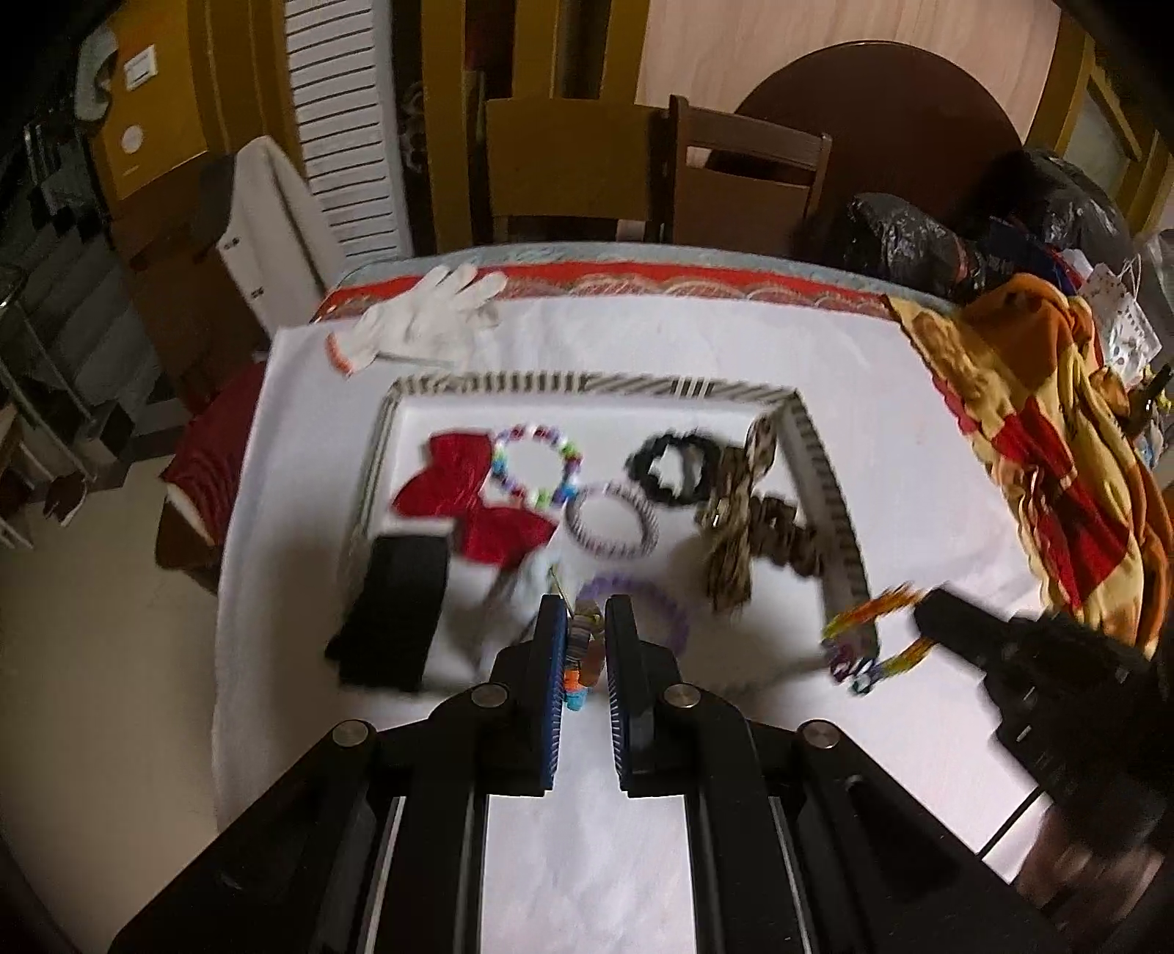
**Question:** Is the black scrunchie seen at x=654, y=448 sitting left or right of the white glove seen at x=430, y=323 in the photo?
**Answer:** Right.

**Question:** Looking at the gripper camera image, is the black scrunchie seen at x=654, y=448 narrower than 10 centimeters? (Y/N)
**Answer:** Y.

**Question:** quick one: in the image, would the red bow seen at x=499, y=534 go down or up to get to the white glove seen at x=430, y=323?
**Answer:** Up.

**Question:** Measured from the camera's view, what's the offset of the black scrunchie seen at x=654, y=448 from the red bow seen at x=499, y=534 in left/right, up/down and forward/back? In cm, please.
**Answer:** Right 10.5 centimeters; up 5.9 centimeters; forward 6.1 centimeters.

